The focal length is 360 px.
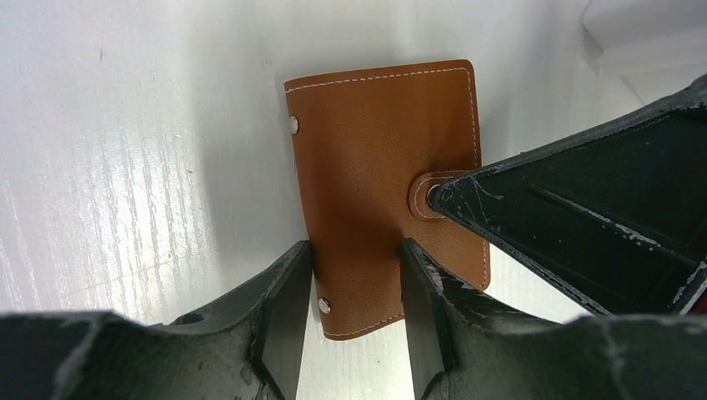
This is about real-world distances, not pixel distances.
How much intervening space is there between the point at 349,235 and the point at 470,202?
47 millimetres

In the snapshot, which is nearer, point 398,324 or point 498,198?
point 498,198

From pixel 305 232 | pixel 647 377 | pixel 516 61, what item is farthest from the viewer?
pixel 516 61

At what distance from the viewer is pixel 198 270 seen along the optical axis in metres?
0.139

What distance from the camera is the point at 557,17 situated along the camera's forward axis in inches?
6.87

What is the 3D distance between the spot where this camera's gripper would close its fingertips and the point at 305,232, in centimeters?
2.1

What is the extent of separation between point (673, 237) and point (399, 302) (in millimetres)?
95

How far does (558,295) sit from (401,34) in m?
0.168

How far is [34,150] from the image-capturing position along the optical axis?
0.380 feet

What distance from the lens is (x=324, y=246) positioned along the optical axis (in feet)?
0.456

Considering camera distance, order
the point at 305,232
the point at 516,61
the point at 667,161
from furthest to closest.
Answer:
the point at 516,61, the point at 305,232, the point at 667,161

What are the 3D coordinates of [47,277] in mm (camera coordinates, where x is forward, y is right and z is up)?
(123, -107, -26)

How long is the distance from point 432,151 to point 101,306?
137mm

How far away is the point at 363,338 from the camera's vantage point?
169 millimetres

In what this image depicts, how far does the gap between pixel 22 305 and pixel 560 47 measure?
249 millimetres

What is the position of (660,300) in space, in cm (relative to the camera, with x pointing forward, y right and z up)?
(9.7, 8.2, -2.7)

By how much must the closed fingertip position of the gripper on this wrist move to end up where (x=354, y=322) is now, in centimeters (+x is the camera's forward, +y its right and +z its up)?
(-0.1, 0.0, -3.1)

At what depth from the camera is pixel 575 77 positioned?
0.606 ft

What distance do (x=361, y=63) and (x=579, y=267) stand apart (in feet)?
0.355

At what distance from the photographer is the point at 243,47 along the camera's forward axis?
5.17 inches

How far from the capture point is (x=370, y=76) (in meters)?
0.133

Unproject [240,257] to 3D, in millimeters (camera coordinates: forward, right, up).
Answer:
(143, -47, -23)

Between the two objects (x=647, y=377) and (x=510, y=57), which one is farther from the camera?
(x=510, y=57)

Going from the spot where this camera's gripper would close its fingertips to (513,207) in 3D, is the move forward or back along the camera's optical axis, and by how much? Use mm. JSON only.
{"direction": "back", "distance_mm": 27}

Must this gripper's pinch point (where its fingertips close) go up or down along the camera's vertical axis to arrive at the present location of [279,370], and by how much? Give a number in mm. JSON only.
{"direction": "down", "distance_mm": 23}

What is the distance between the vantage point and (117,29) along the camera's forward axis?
0.118 m

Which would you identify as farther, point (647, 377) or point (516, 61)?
point (516, 61)
